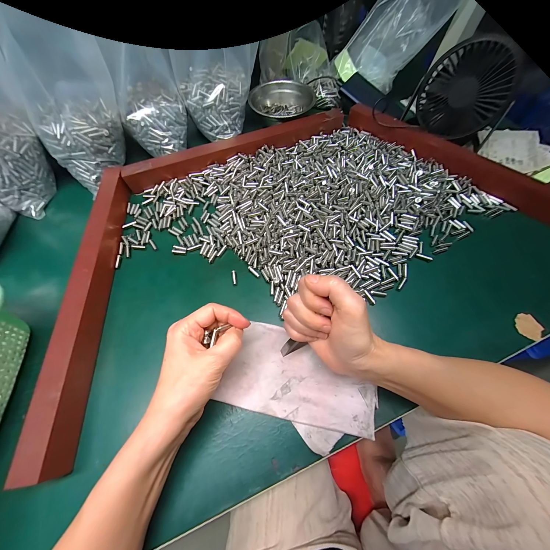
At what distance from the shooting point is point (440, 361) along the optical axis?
0.21 meters

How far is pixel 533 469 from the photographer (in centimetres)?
14.8

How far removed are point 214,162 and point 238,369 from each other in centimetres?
34.0

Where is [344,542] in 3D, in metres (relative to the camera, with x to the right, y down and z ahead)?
(0.094, 0.364, 0.314)

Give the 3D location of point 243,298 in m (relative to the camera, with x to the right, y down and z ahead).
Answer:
(-0.042, 0.031, 0.306)

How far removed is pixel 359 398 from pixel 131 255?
0.35 meters

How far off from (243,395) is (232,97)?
458 mm

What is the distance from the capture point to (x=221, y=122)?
15.98 inches

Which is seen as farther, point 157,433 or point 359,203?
point 359,203

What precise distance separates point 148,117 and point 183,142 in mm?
61

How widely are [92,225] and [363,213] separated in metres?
0.38

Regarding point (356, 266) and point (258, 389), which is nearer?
point (258, 389)

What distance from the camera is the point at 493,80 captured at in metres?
0.33

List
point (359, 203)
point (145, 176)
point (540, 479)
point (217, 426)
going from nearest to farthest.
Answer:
point (540, 479) → point (217, 426) → point (359, 203) → point (145, 176)

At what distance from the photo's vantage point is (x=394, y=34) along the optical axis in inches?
16.80

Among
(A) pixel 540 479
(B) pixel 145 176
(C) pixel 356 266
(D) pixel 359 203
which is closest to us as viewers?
(A) pixel 540 479

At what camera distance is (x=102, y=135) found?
1.184 ft

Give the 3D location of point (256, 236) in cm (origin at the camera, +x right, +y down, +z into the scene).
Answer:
(-2.7, -5.5, 33.2)

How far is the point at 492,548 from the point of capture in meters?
0.14

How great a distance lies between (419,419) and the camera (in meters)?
0.25

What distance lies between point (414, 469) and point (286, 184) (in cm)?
38.5

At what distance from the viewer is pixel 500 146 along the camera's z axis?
40.3 cm

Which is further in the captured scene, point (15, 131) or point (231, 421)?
point (15, 131)
